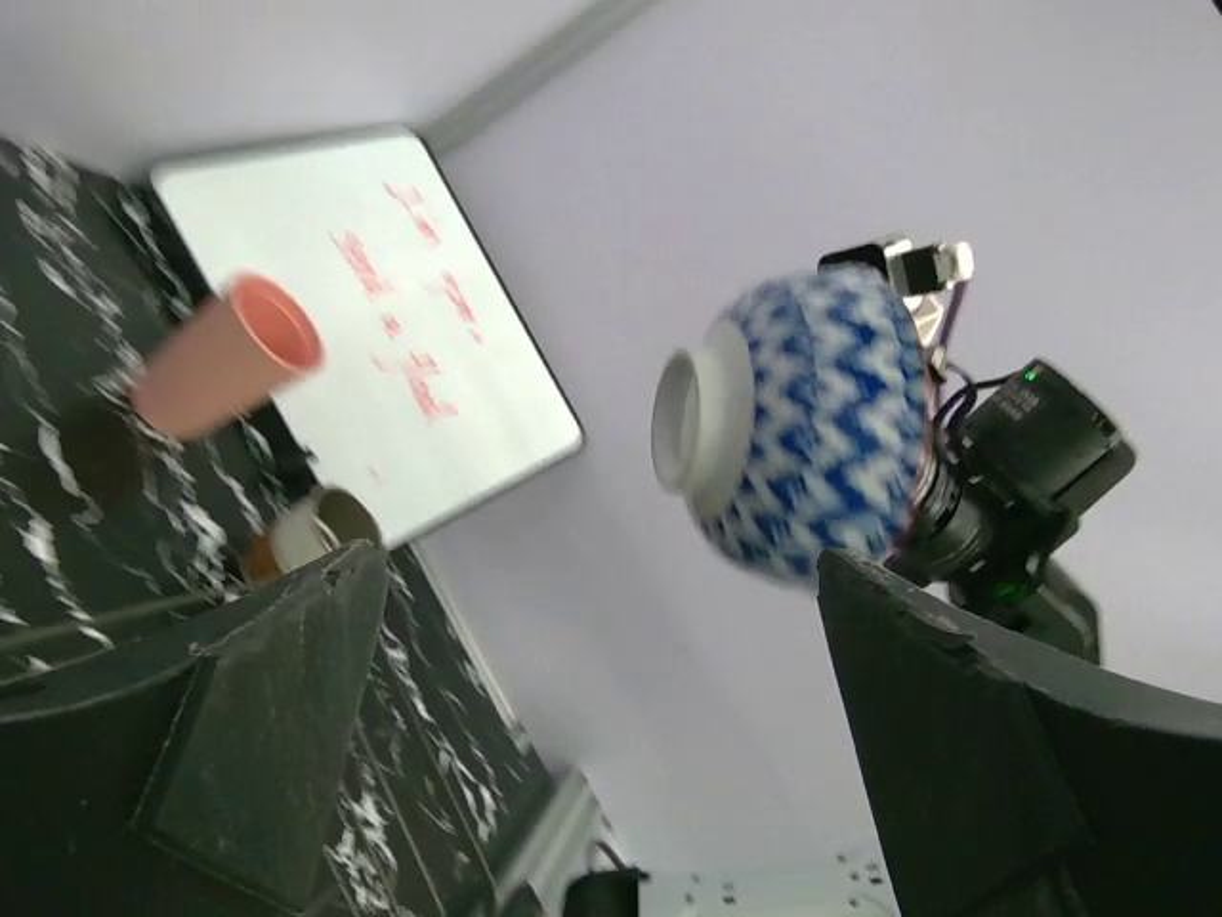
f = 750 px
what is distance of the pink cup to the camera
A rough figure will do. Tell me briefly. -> Approximately 53 cm.
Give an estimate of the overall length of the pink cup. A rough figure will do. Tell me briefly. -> Estimated 15 cm.
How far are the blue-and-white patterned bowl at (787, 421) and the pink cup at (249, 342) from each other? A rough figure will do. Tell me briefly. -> Somewhere around 44 cm.
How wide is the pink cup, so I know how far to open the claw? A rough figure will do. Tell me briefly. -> About 8 cm across.
